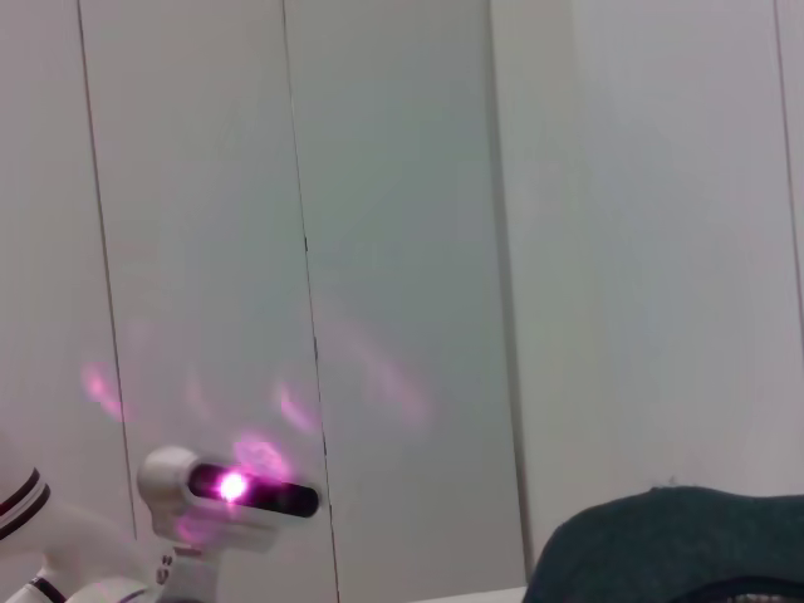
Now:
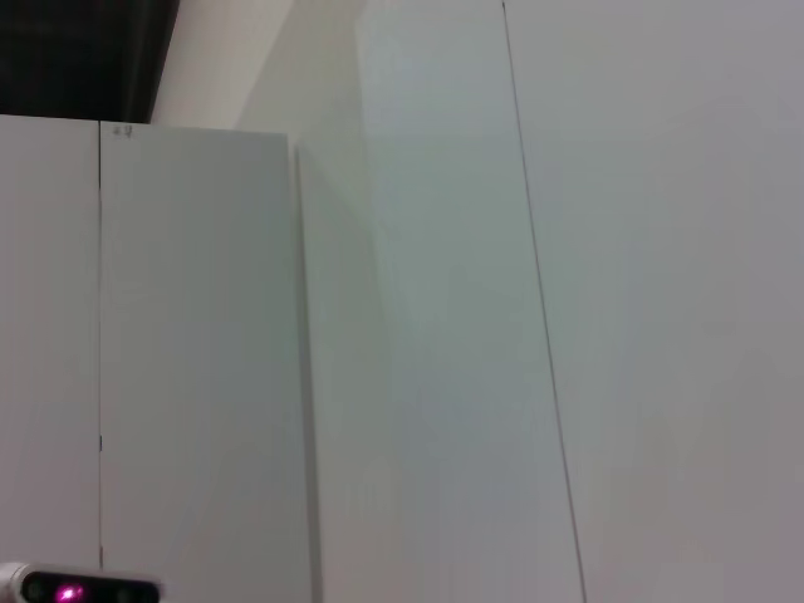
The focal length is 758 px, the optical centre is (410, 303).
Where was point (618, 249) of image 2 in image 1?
out of view
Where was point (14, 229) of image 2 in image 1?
[202, 28]
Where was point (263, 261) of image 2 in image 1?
[446, 46]
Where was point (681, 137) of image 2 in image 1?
out of view
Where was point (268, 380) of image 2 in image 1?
[455, 175]
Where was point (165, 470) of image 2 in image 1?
[362, 264]
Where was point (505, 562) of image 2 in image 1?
[713, 362]
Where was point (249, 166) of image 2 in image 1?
out of view
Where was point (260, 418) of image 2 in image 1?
[449, 215]
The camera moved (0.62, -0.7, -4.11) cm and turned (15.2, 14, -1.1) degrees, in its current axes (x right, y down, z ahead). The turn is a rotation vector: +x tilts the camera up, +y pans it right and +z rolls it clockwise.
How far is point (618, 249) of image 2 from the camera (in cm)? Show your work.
In image 1: out of view, so can't triangulate
Depth: about 60.0 cm
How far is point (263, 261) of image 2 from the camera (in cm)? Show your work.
In image 1: (446, 46)
Lens distortion: small
Without the rotation = (446, 46) rotated by (-15.2, -14, 1.1) degrees = (264, 254)
Parallax in y = 254 - 261 = -7 px, too small to triangulate
Depth: about 131.9 cm
